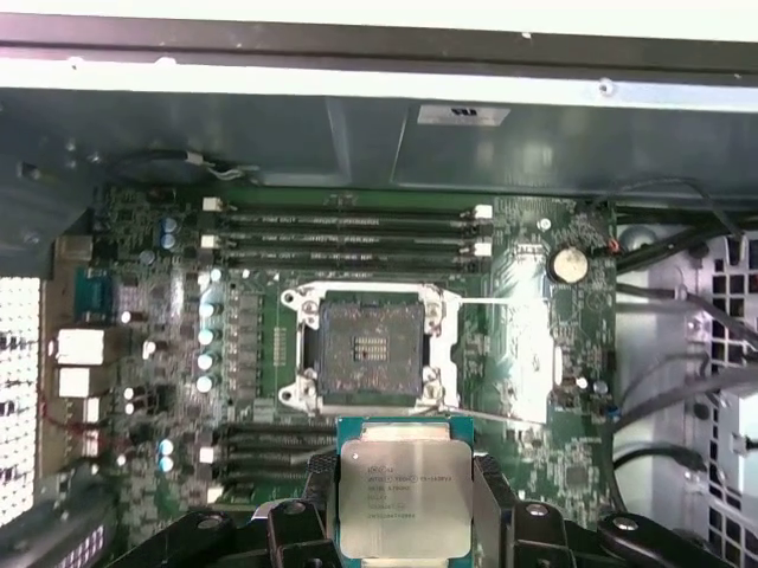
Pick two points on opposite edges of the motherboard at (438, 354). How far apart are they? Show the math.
Physical size ~ 28.5 cm
Opposite edges: (117, 366), (613, 348)
Size in the image = sqrt((613 - 117)**2 + (366 - 348)**2) = 496 px
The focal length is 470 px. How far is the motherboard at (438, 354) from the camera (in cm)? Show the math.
Distance from the camera = focal length * physical size / size in the image = 470 * 28.5 / 496 = 27.0 cm
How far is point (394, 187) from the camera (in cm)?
26.6
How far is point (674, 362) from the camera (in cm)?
28.8
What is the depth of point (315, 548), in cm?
8.8
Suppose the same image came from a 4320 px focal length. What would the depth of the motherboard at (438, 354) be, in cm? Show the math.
Distance from the camera = focal length * physical size / size in the image = 4320 * 28.5 / 496 = 248.2 cm
